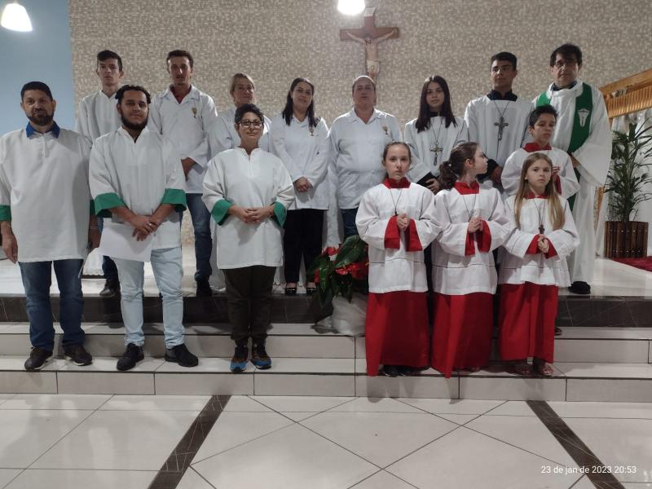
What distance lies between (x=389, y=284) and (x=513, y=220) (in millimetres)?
724

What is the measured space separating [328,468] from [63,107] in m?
6.06

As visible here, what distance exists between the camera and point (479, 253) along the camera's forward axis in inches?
96.3

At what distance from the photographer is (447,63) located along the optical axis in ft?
19.4

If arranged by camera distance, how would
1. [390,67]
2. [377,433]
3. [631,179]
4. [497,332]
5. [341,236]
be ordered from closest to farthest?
[377,433] → [497,332] → [341,236] → [631,179] → [390,67]

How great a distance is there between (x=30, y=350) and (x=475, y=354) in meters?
2.63

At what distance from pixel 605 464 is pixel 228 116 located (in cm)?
279

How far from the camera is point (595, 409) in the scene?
239 centimetres

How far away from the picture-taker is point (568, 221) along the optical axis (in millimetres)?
2467

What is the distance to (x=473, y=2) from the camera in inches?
229

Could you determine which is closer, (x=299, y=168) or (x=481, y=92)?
(x=299, y=168)

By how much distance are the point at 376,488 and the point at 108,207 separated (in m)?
1.87

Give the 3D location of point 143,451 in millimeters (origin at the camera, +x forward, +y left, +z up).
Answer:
(2029, 769, -871)

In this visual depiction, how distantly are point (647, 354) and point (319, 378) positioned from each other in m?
1.85

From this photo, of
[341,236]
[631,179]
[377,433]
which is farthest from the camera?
[631,179]

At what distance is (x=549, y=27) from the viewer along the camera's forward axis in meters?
5.76

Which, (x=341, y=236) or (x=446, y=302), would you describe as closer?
(x=446, y=302)

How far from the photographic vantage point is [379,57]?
5.99m

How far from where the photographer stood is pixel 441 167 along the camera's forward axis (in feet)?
8.49

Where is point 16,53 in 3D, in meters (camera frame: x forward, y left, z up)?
(6.03, 3.86, 2.39)

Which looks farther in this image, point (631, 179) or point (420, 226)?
point (631, 179)

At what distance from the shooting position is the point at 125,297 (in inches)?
105

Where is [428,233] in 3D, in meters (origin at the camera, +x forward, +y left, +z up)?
(2.40, -0.51, 0.05)
